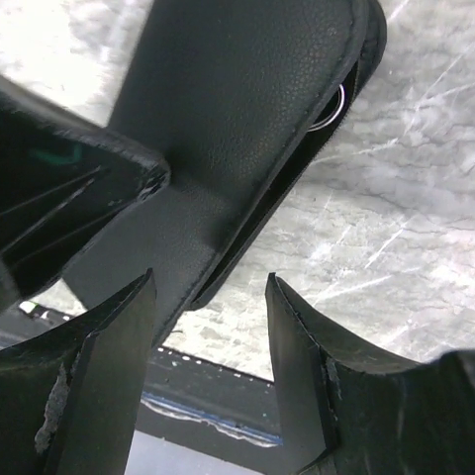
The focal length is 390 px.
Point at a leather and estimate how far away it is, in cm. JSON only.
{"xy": [231, 78], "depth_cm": 14.9}
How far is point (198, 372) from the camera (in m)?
0.306
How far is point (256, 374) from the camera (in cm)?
29.4
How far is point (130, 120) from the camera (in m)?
0.186
